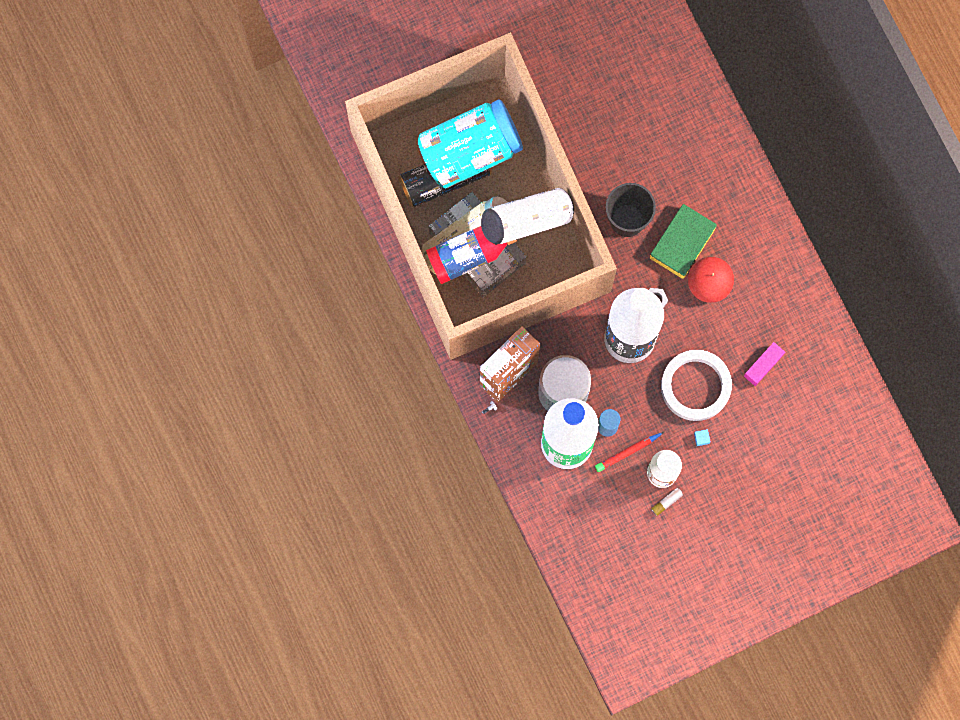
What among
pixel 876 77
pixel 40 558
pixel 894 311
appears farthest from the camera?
pixel 40 558

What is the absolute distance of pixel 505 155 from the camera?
3.922m

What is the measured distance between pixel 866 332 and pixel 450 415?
0.751 metres

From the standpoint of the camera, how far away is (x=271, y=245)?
4879 millimetres

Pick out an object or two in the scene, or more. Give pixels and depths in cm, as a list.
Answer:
- box (509,364): 383.5 cm

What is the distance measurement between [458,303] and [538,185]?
0.216m

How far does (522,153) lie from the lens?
13.311 feet

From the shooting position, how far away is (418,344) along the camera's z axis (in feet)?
15.906

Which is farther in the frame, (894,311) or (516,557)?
(516,557)

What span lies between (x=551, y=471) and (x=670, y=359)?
0.243 metres

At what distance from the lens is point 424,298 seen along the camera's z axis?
13.128 ft

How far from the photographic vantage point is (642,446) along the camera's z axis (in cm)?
397.5

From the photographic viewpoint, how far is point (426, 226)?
13.249 feet

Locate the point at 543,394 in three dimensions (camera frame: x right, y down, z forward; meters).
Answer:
(0.091, 0.050, 3.898)

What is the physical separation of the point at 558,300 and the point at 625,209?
0.219 m

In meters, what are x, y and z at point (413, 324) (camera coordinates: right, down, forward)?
(-0.119, -0.064, 4.854)

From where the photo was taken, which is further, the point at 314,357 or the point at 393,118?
the point at 314,357

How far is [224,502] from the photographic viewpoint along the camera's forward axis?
4.800 m
